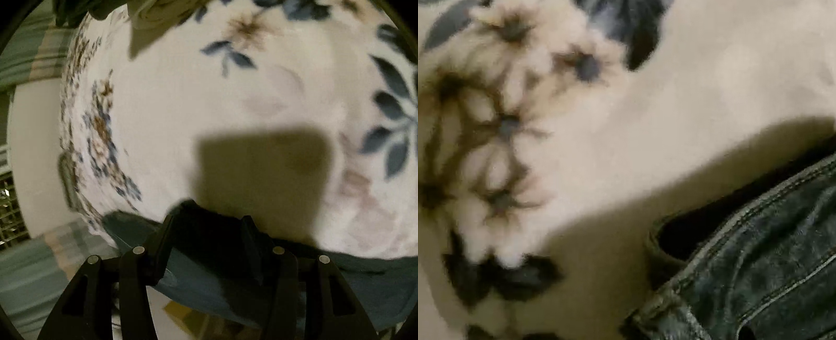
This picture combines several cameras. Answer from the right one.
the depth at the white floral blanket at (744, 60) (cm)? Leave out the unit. 15.1
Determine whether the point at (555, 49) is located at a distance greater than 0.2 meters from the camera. no
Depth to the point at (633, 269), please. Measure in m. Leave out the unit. 0.129
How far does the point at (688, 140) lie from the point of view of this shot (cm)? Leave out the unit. 14.2
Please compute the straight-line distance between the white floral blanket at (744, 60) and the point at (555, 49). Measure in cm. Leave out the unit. 8.3
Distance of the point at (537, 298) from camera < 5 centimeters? no
